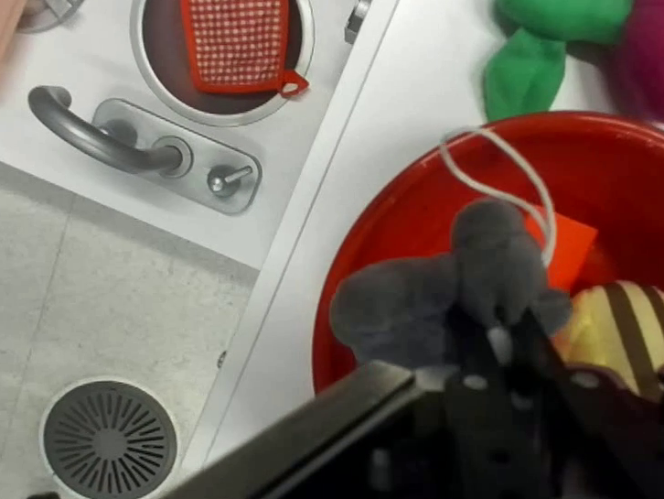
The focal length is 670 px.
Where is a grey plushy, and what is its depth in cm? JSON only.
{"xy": [393, 300], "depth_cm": 16.6}
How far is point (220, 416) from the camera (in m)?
0.28
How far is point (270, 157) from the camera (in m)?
0.63
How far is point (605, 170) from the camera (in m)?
0.23
